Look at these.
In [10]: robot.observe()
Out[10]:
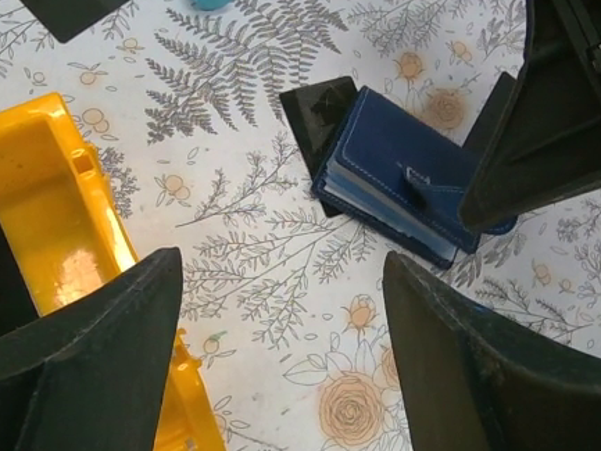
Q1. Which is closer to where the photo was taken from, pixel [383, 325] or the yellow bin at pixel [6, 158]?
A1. the yellow bin at pixel [6, 158]

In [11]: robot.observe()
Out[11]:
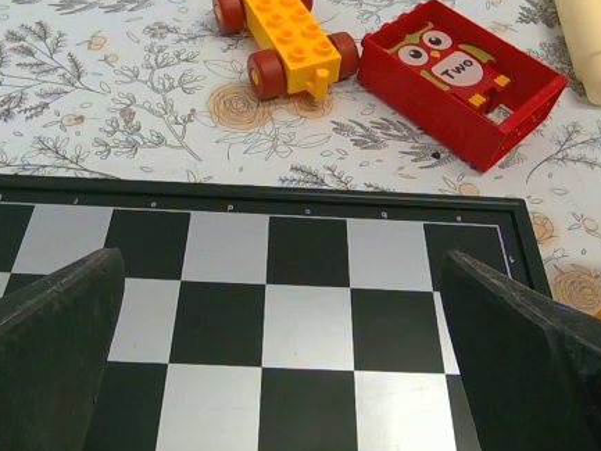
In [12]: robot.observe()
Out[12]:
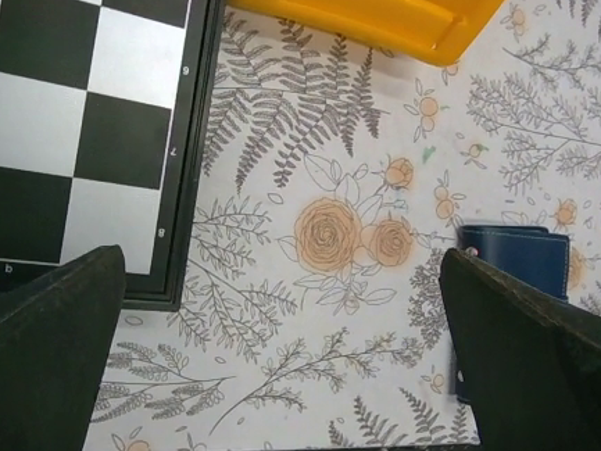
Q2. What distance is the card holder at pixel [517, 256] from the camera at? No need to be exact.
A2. 328 mm

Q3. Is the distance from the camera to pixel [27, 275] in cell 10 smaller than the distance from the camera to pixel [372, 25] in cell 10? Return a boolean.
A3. true

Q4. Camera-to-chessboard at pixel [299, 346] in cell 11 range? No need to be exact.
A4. 216 mm

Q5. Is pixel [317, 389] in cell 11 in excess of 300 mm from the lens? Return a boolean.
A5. false

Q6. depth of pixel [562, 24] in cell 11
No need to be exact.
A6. 358 mm

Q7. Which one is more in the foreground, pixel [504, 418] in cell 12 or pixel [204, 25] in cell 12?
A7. pixel [504, 418] in cell 12

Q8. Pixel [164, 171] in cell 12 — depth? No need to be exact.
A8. 231 mm

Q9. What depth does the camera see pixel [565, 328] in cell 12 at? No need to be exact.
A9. 92 mm

